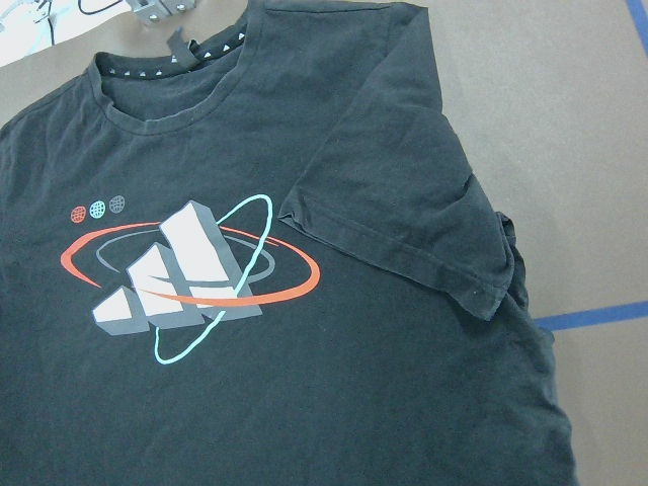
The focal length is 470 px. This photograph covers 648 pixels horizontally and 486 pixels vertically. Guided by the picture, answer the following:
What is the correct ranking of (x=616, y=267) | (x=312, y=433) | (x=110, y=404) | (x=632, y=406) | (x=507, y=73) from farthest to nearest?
(x=110, y=404)
(x=507, y=73)
(x=312, y=433)
(x=616, y=267)
(x=632, y=406)

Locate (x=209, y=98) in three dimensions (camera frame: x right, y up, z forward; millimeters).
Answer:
(-111, 136, 446)

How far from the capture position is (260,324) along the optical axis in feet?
1.237

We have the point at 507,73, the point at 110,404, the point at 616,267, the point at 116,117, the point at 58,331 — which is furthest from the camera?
the point at 116,117

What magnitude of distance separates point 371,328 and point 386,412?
0.195ft

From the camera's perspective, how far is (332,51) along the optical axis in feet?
1.380

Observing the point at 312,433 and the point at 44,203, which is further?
the point at 44,203

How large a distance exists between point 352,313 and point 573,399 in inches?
6.17

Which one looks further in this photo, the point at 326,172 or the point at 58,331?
the point at 58,331

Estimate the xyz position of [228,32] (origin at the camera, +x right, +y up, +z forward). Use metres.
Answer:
(-0.097, 0.208, 0.466)

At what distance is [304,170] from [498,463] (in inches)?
10.28

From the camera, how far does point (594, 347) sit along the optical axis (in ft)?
0.998

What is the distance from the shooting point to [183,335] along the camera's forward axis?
396 millimetres

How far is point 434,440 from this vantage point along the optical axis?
0.315 metres

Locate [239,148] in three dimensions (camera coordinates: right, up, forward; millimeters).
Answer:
(-78, 85, 427)

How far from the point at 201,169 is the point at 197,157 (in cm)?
1.4

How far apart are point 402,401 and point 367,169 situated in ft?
0.578

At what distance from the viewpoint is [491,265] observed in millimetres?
309

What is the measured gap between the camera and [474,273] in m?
0.313

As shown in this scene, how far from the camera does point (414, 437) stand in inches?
12.60

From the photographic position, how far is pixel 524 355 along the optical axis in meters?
0.307

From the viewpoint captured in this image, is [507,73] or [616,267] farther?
[507,73]

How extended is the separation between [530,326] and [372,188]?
0.149 metres
